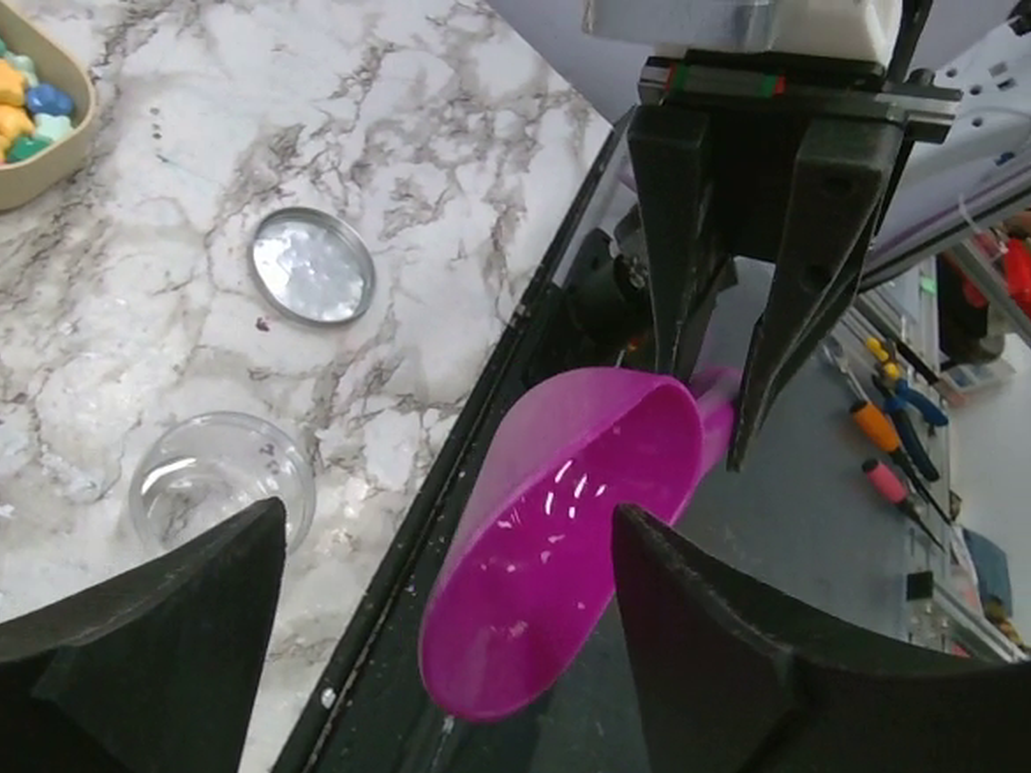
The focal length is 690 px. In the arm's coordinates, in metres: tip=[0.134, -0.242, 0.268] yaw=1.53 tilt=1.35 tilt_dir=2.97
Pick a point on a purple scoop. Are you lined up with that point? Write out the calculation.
Purple scoop: at (529, 544)
Spot straight below the gripper: (201, 653)
Error right in the picture ≈ 0.034 m
Error up in the picture ≈ 0.003 m
Picture right, in the arm's axes = (cos(yaw), sin(yaw)) = (cos(1.53), sin(1.53)) = (0.041, 0.999)
Picture up, in the arm's axes = (-sin(yaw), cos(yaw)) = (-0.999, 0.041)
Move = error right × picture right + error up × picture up = 0.034 × (0.041, 0.999) + 0.003 × (-0.999, 0.041) = (-0.002, 0.034) m
Target = tip + move = (0.134, -0.242) + (-0.002, 0.034) = (0.132, -0.208) m
Distance to move = √((-0.002)² + 0.034²) = 0.034 m
Lined up (within 0.02 m)? 0.034 ≥ 0.02, so no
